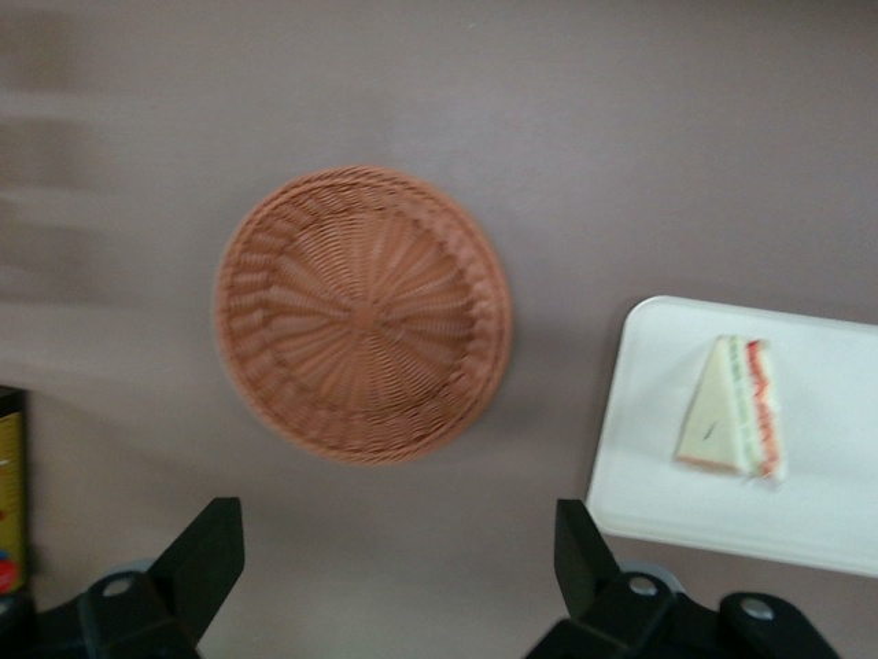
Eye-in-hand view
### Toward the reddish-brown wicker basket at (364, 313) in the image: is the cream tray at (825, 510) moved up or down?
Up

### Should the sandwich at (734, 409) go down or up in the frame in order to reach the cream tray at (825, 510)?
Down

### Moving the cream tray at (825, 510) horizontally to reach the reddish-brown wicker basket at (364, 313): right or left?
Left

### Say right or left: which way should the sandwich at (734, 409) move to be centred horizontally in this photo?
Left

### Is the reddish-brown wicker basket at (364, 313) too wide for a 13cm grip?
Yep

